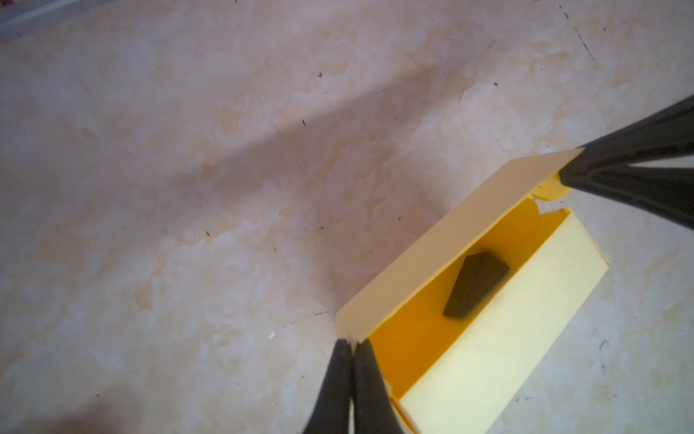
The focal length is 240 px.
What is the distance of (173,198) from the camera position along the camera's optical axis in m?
0.216

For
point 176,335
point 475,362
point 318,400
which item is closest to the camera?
point 318,400

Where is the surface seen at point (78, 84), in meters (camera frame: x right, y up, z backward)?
(-0.237, 0.105, -0.211)

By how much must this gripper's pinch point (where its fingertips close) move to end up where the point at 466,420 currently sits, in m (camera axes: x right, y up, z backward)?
(0.056, -0.043, -0.025)

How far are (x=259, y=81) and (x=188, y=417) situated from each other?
0.284 m

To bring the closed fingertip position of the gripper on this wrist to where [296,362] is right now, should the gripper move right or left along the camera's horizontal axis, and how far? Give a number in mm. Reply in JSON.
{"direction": "left", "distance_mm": 50}

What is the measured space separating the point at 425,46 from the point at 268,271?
0.264 metres

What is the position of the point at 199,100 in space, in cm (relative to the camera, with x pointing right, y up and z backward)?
(-14.0, 9.7, -22.3)

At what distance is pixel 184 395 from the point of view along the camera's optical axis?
8.17 inches

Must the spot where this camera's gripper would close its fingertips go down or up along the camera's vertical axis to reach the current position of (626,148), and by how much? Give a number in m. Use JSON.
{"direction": "up", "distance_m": 0.079}

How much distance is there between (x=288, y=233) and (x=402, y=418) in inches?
6.17

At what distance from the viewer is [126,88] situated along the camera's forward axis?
0.709 ft

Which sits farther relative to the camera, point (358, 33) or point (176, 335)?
point (358, 33)

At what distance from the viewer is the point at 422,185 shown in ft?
0.807

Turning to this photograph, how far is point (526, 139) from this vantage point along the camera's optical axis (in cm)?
26.4

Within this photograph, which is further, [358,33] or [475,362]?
[358,33]

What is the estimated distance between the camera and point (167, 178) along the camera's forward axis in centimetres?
21.6

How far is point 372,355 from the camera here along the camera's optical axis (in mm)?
84

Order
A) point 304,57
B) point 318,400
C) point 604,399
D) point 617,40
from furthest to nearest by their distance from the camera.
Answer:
point 617,40 > point 604,399 > point 304,57 > point 318,400

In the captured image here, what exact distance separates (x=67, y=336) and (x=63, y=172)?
0.126 metres

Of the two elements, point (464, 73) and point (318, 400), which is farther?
point (464, 73)

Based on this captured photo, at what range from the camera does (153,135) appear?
21.7cm

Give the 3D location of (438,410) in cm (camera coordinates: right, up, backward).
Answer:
(4.1, -8.7, -11.6)

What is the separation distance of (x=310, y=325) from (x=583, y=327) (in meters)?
0.287

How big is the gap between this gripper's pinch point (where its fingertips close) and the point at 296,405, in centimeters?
17.2

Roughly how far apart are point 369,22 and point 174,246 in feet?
0.897

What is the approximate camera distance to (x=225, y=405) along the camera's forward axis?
0.211 metres
